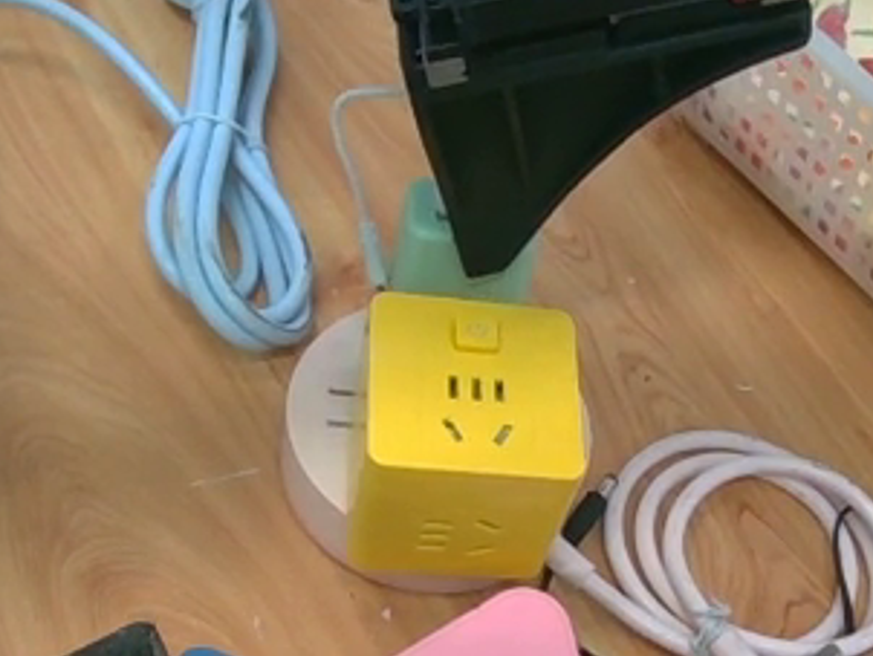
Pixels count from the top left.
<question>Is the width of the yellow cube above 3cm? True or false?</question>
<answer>true</answer>
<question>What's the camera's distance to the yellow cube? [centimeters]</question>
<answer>~33.0cm</answer>
